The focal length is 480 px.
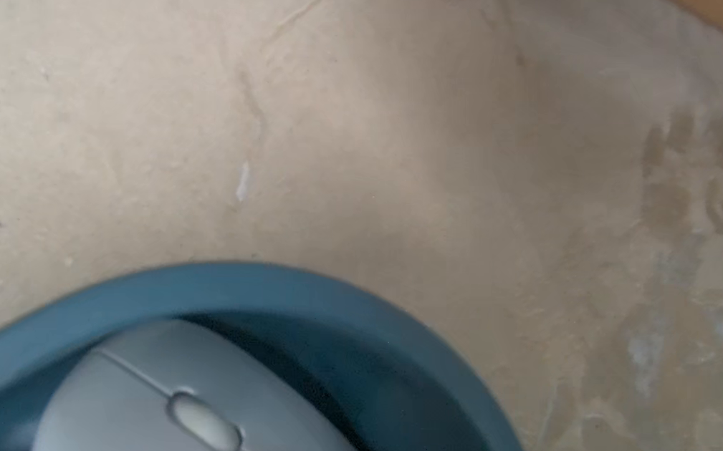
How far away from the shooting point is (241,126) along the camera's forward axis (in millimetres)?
128

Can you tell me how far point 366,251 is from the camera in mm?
141

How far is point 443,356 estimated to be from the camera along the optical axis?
0.233 ft

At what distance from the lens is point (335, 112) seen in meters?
0.139

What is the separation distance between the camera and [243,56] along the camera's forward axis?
5.11 inches

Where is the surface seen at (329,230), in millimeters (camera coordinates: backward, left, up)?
(-137, 10, -2)

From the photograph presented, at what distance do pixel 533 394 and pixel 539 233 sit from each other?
47 mm

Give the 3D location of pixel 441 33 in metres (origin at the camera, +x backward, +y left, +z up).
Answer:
(-0.154, -0.020, 0.050)

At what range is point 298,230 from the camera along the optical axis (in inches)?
5.22

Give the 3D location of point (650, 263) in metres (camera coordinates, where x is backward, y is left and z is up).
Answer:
(-0.180, -0.090, -0.013)

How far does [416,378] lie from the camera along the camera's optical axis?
0.073 meters

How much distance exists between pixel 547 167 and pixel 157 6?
12.0 centimetres

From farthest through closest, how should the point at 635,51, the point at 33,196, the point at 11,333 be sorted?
the point at 635,51 → the point at 33,196 → the point at 11,333

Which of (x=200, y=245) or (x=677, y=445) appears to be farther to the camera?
(x=677, y=445)

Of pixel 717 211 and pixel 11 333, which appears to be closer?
pixel 11 333

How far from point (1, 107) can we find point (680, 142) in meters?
0.202

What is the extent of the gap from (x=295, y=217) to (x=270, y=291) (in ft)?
0.238

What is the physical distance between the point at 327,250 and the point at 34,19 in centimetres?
9.1

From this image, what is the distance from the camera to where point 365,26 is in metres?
0.144

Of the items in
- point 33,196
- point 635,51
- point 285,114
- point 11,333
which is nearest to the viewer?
point 11,333

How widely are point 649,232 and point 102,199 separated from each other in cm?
16.8

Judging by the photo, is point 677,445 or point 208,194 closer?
point 208,194

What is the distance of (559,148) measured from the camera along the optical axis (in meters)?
0.168
